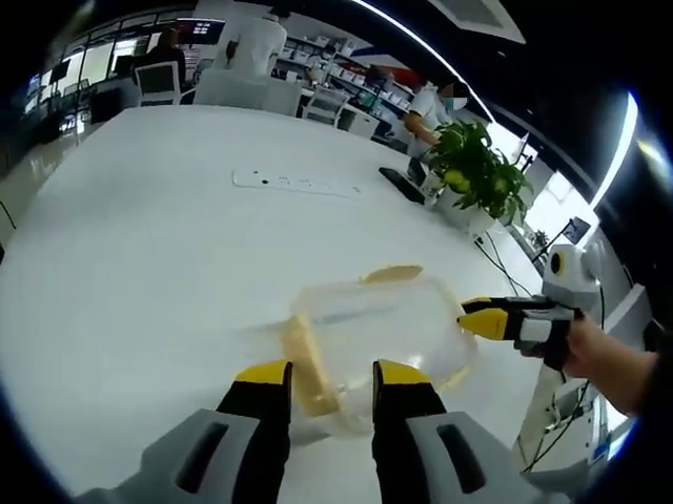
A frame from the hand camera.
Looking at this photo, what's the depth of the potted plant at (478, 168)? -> 0.480 m
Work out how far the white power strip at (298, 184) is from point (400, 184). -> 0.370 m
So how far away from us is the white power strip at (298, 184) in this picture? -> 0.389 m
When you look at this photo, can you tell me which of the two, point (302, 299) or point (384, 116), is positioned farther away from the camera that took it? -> Point (384, 116)
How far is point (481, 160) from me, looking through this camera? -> 0.467 m
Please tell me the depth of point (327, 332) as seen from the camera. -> 0.215 m
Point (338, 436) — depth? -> 0.145 m
